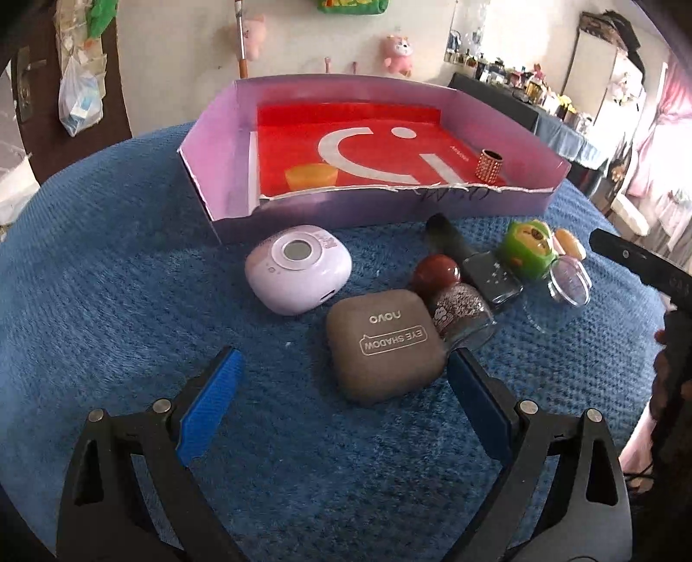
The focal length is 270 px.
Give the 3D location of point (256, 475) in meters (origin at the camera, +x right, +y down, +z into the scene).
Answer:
(-0.035, 0.080, 0.081)

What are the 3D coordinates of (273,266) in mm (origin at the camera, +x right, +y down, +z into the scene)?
(-32, -4, 120)

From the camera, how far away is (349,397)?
102mm

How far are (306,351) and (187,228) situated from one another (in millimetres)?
123

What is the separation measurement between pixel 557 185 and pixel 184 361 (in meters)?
0.321

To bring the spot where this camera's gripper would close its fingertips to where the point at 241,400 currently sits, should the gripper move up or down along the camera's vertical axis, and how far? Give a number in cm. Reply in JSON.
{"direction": "down", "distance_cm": 1.9}

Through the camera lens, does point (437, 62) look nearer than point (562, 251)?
No

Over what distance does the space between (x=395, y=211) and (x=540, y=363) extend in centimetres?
13.3

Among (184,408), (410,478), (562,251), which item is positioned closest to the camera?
(184,408)

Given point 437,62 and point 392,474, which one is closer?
point 392,474

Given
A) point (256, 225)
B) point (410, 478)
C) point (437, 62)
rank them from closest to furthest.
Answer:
point (410, 478) < point (256, 225) < point (437, 62)

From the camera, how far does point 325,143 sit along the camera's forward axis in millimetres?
258

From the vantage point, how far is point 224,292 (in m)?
0.135

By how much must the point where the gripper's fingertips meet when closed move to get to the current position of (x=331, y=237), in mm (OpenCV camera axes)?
(-6, -55, 7)

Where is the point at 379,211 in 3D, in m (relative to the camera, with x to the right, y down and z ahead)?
(0.022, -0.040, 0.161)

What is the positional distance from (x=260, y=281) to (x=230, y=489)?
9.5cm

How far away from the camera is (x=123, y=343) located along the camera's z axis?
0.347ft

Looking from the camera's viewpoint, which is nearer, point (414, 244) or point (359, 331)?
point (359, 331)

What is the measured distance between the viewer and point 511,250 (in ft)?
0.502

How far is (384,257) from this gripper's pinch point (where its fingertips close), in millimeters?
61

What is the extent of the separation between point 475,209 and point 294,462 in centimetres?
20.0

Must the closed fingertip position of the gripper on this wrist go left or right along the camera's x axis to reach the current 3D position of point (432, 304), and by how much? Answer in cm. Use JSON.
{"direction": "right", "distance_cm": 4.3}

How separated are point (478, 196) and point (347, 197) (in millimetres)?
99

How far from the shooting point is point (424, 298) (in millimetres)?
136

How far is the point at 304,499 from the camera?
0.253 ft

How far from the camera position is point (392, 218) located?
6.77 inches

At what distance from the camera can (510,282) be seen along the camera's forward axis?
0.133 metres
